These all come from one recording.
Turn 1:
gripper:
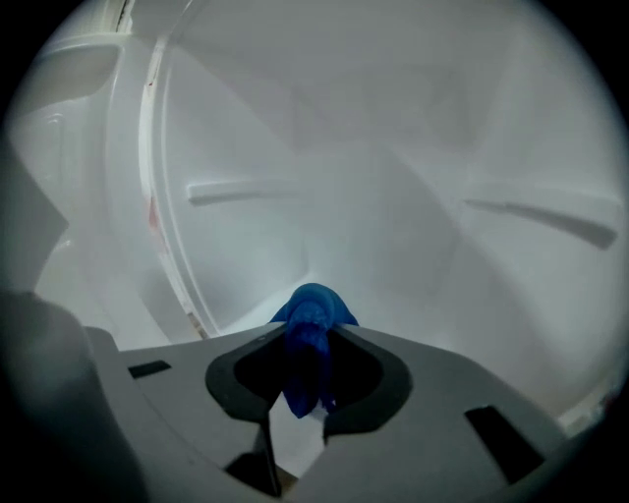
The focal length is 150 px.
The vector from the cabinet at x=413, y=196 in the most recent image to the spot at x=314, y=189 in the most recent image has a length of 12 centimeters.
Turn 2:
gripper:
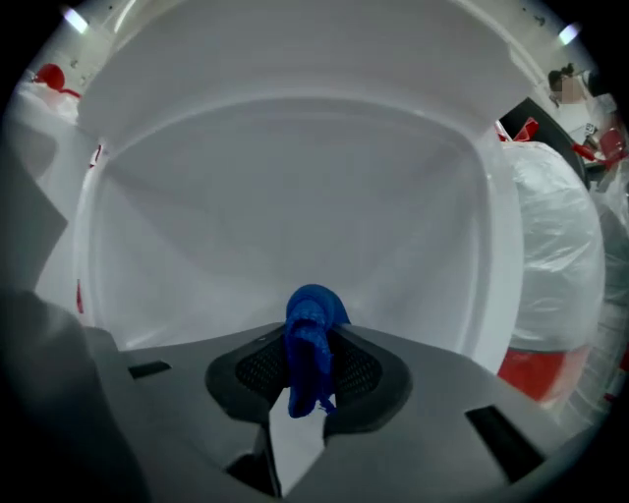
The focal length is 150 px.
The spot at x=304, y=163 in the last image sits 20 centimeters from the camera.
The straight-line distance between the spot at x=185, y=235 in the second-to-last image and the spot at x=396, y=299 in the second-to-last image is 24 centimeters.
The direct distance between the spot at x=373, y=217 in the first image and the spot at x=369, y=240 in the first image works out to 3 centimeters.
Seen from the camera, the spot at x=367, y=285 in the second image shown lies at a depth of 19 centimeters.
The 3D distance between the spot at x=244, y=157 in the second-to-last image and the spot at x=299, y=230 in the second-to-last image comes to 12 centimeters.
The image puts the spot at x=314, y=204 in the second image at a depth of 19 centimeters.
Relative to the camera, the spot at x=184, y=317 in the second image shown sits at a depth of 17 centimeters.
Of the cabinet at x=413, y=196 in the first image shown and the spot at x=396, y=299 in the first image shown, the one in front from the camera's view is the cabinet at x=413, y=196 in the first image shown.
